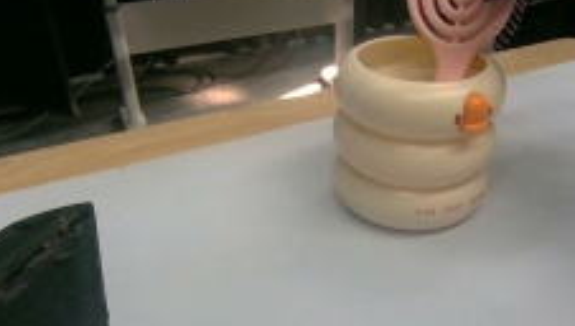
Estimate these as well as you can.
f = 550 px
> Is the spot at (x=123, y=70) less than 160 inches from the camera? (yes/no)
Yes.
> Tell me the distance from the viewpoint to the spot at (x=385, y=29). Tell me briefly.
It's about 98.4 inches away.
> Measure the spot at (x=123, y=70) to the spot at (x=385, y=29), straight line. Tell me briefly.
~49.5 inches
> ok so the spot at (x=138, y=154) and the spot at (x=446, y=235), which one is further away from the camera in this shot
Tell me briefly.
The spot at (x=138, y=154), I'd say.
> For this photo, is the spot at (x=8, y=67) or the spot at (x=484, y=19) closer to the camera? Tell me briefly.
The closer one is the spot at (x=484, y=19).
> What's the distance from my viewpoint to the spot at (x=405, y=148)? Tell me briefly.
Estimated at 12.2 inches.
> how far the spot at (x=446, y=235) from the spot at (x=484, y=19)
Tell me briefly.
They're about 5.1 inches apart.
